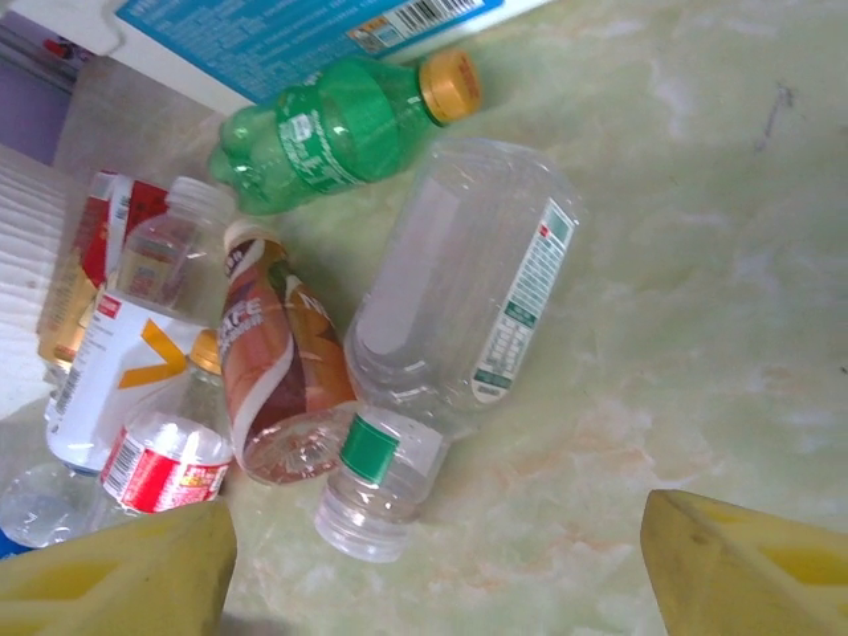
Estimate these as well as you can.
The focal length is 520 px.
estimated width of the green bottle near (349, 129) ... 5.5 cm
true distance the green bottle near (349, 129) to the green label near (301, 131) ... 2.6 cm
